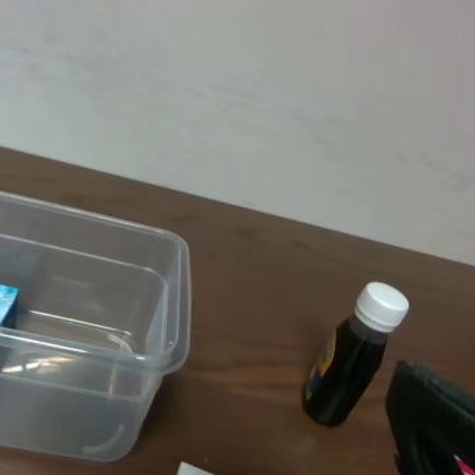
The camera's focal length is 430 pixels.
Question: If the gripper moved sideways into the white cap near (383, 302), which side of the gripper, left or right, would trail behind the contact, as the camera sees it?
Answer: left

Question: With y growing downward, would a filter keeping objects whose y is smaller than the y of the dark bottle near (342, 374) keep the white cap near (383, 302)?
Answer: yes

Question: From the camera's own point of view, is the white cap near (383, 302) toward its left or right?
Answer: right

